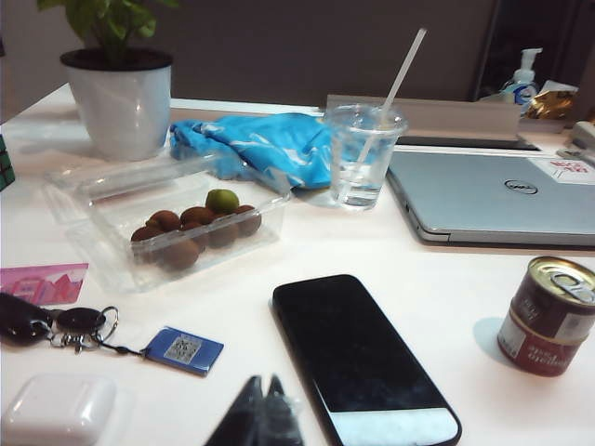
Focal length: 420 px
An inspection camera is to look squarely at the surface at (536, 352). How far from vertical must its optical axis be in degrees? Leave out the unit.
88
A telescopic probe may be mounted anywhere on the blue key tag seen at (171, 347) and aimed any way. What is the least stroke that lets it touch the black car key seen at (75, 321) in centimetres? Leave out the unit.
4
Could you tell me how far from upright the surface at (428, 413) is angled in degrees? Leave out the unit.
89
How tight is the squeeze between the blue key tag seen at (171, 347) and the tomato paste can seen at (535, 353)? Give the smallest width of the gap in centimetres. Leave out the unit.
21
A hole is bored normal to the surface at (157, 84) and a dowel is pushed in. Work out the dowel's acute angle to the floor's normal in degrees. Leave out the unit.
83
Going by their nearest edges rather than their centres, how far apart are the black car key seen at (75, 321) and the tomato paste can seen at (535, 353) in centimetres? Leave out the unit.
30
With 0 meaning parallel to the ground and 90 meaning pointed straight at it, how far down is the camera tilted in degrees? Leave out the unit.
31
